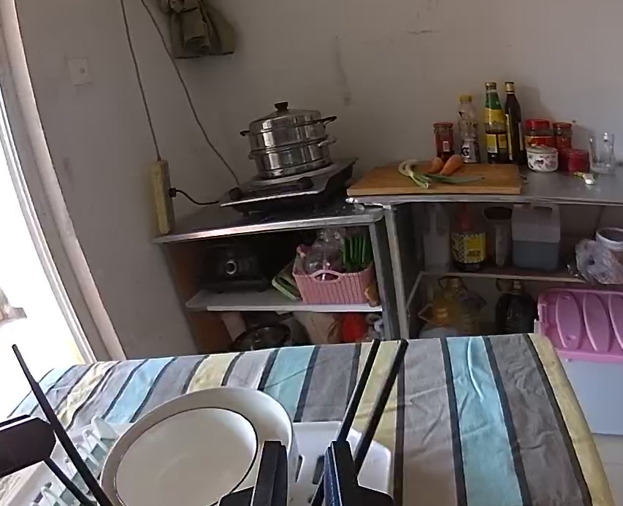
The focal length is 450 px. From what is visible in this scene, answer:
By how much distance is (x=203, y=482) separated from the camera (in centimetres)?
29.6

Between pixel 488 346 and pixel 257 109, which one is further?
pixel 257 109

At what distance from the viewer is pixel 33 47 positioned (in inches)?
38.24

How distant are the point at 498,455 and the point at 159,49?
154.9 centimetres

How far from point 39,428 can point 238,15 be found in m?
1.654

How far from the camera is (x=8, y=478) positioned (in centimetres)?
39.6

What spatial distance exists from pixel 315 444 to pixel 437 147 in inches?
47.99

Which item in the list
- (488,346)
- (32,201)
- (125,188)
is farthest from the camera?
(125,188)

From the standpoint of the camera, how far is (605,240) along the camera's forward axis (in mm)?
1171

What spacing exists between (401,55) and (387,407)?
1.268 meters

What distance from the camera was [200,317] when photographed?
1.544 m

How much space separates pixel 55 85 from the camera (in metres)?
1.051

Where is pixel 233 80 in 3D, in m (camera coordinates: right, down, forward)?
(-0.283, -0.658, 1.593)

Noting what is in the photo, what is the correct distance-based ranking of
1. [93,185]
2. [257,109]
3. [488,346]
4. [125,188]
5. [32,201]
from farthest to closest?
[257,109] → [125,188] → [93,185] → [32,201] → [488,346]

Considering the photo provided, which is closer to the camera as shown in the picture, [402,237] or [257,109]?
[402,237]

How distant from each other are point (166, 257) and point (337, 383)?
3.578 ft

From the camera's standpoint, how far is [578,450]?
12.00 inches

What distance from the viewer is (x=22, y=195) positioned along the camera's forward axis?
3.547ft

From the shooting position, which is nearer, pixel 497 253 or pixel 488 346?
pixel 488 346

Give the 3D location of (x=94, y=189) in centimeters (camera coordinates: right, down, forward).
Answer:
(-61.0, -20.4, 117.6)

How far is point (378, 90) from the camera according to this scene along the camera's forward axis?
4.717ft

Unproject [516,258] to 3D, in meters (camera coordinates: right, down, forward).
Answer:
(0.640, -0.006, 1.312)

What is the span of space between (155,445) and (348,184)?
1212 millimetres
